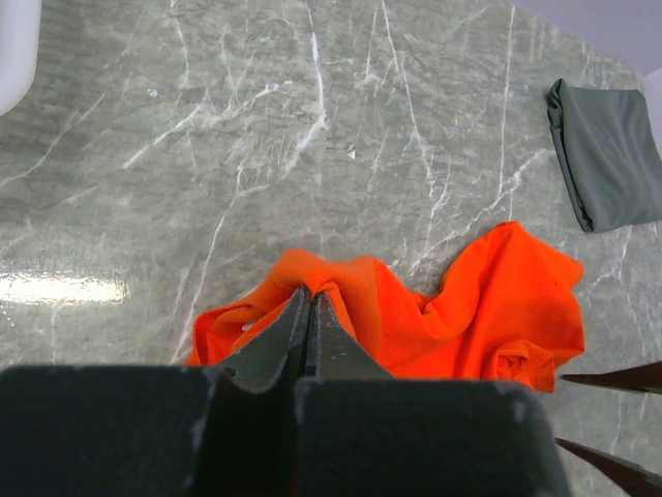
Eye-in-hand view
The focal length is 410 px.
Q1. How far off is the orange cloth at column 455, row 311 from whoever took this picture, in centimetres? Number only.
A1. 37.1

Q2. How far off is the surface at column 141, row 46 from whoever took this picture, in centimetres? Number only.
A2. 31.5

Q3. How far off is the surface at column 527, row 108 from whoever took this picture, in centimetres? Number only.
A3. 53.1

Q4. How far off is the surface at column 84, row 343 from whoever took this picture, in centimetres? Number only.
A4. 25.8

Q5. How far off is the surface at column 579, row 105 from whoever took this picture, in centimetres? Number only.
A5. 55.8

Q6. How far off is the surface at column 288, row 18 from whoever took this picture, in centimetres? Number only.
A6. 38.5

